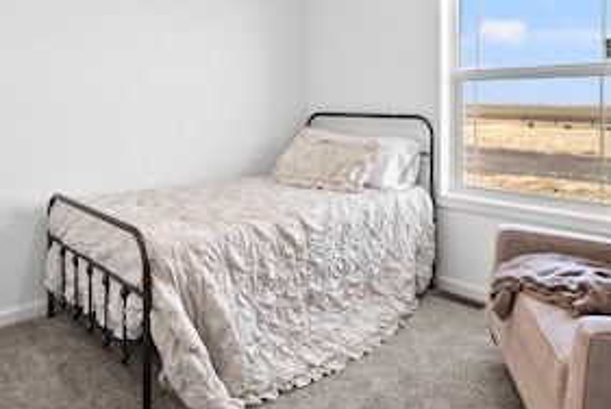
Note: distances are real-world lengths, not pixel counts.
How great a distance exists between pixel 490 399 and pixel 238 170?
6.80 feet

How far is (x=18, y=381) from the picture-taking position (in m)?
2.14

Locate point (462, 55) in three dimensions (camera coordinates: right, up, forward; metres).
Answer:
(0.94, 0.94, 3.24)

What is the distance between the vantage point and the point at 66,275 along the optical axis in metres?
2.52

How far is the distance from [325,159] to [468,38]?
1.15 meters

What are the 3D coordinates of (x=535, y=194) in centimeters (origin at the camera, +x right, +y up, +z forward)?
(125, 10, 313)

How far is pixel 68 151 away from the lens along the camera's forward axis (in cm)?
272

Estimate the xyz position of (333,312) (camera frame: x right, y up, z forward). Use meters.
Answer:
(0.11, -0.49, 2.70)

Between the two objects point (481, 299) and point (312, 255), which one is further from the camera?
point (481, 299)

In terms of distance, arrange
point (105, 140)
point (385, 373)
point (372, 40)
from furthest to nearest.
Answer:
point (372, 40)
point (105, 140)
point (385, 373)

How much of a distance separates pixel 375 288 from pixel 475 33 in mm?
1622

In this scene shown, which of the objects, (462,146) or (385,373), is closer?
(385,373)

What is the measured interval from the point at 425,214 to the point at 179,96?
1676mm

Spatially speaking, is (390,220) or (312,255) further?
(390,220)

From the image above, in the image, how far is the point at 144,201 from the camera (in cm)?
272

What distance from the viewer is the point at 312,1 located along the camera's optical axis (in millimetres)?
3864

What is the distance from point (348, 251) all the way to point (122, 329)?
119cm

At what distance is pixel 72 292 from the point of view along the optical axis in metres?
2.47

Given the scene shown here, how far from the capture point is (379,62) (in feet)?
11.6

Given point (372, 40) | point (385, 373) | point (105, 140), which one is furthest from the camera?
point (372, 40)

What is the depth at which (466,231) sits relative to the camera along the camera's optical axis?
10.9ft

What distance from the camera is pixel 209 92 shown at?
3.39 metres

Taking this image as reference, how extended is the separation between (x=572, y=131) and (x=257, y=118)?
1944 mm
